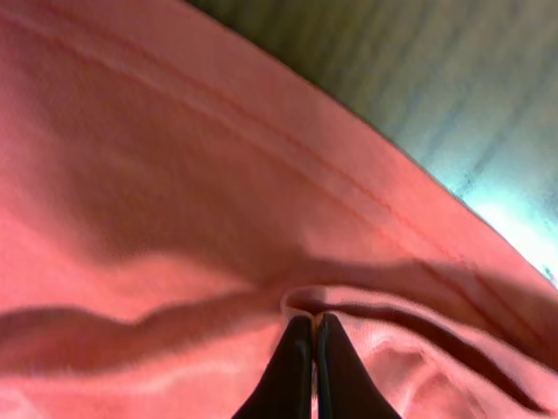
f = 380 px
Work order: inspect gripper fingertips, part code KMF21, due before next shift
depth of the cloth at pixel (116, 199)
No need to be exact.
10 centimeters
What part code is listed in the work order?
KMF21
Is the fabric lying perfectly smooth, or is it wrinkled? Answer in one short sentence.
The fabric is wrinkled, with some folds in it.
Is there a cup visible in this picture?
No, there isn't.
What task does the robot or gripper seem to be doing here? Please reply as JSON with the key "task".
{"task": "handling a piece of fabric"}
